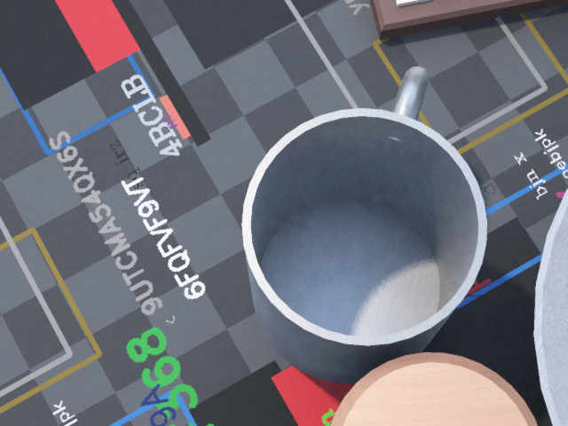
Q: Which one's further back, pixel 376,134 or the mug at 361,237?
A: the mug at 361,237
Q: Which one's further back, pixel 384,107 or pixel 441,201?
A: pixel 384,107
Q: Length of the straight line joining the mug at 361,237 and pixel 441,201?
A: roughly 6.5 cm
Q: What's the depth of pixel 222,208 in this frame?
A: roughly 51.4 cm
